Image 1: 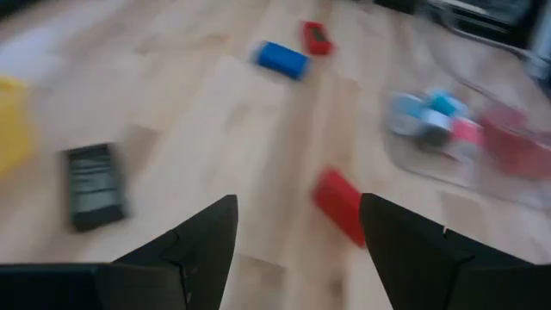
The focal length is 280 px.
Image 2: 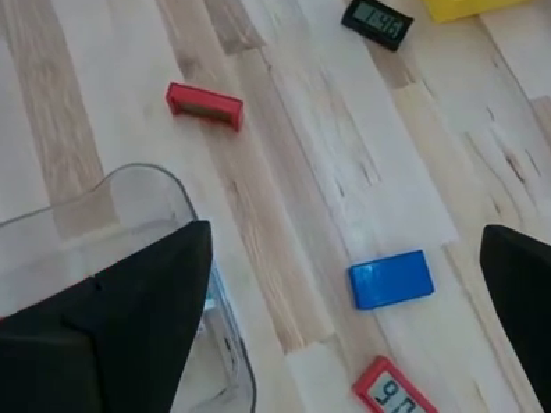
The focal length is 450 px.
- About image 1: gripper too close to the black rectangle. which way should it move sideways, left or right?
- Right
